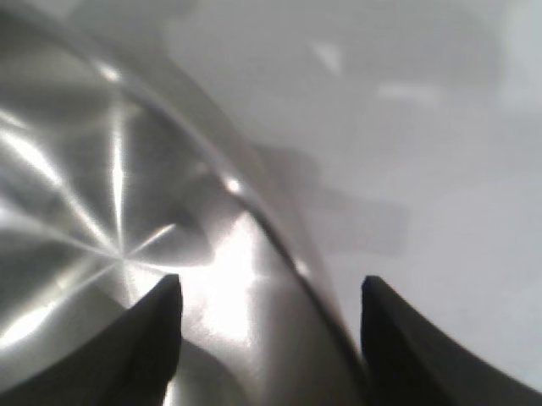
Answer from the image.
Please tell me whether the spot at (288,149) or the spot at (480,26) is farther from the camera.
Answer:
the spot at (288,149)
Which of the two, the spot at (118,22) or the spot at (525,175), is further from the camera?
Answer:
the spot at (118,22)
Is it more than 30 cm from the camera to the spot at (224,14)?
Answer:
nope
